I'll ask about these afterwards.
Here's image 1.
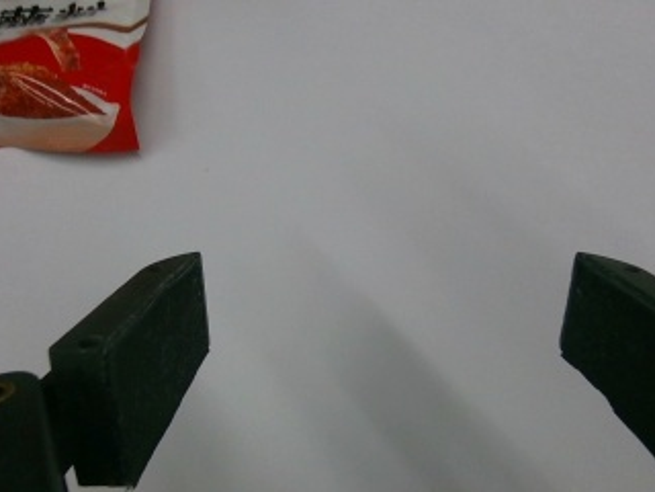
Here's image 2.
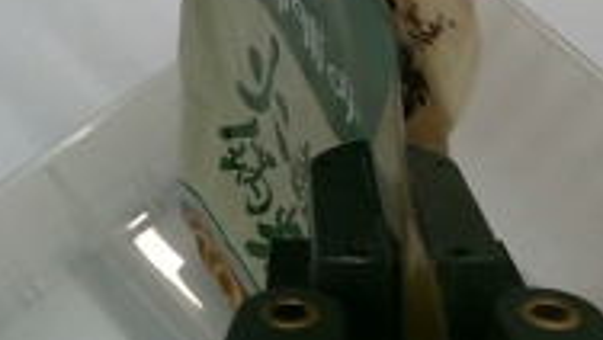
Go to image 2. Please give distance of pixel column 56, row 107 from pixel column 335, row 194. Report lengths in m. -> ~0.20 m.
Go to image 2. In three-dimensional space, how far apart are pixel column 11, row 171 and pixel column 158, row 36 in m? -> ~0.08 m.
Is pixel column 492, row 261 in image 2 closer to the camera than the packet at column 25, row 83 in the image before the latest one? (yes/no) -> Yes.
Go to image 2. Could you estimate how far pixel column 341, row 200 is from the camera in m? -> ~0.09 m.
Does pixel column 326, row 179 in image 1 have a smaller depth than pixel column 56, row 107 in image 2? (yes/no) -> Yes.
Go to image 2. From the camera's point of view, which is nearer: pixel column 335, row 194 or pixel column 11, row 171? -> Pixel column 335, row 194.
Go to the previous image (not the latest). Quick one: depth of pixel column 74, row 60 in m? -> ~0.20 m.
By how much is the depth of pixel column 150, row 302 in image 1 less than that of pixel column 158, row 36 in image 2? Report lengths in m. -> 0.20 m.
